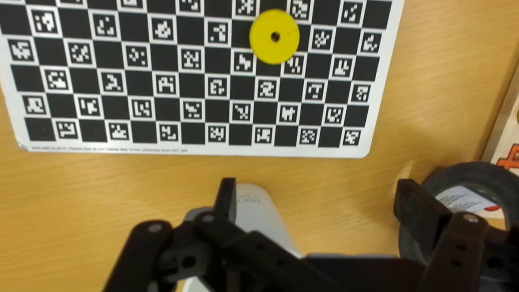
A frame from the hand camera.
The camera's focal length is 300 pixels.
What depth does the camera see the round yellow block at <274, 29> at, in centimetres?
21.4 centimetres

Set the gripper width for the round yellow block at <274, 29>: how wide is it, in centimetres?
3.6 centimetres

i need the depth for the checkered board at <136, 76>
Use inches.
9.0 inches

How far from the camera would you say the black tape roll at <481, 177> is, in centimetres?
24.9 centimetres

